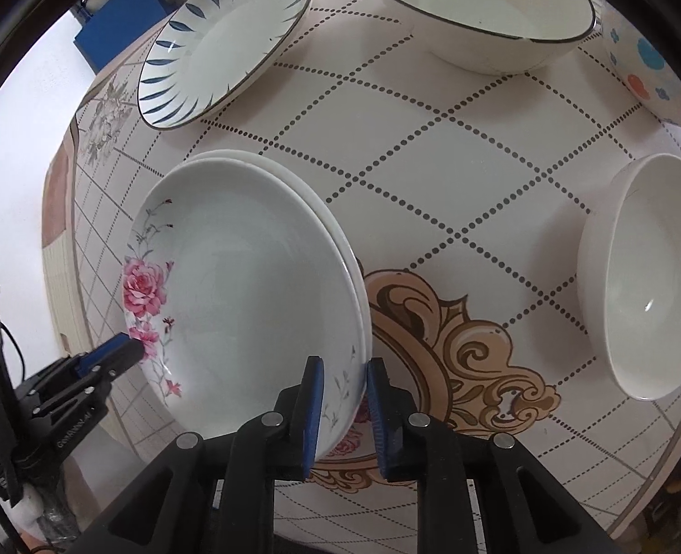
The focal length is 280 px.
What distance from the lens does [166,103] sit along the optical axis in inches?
6.81

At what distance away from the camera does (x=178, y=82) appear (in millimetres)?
175

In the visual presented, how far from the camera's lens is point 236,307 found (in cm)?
16.2

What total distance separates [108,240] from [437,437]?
37.5cm

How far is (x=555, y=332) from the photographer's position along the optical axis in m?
0.124

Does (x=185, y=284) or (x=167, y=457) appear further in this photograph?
(x=185, y=284)

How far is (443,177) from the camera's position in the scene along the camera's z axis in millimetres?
134

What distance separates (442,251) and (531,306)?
0.061 metres

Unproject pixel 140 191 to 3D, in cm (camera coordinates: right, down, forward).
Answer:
(-19.8, -8.8, 21.6)

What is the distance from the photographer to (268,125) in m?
0.161

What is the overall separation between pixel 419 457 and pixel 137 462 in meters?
0.654

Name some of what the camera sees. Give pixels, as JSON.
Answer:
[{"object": "plain white bowl", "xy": [640, 276]}]

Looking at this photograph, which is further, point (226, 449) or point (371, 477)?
point (371, 477)

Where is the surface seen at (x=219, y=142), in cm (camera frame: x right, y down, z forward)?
(-8.8, -10.0, 17.5)

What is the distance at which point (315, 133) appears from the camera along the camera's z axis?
5.99 inches

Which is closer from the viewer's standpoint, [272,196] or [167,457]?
[167,457]

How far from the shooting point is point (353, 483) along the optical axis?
7.42 inches

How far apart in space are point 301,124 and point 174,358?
0.616 feet
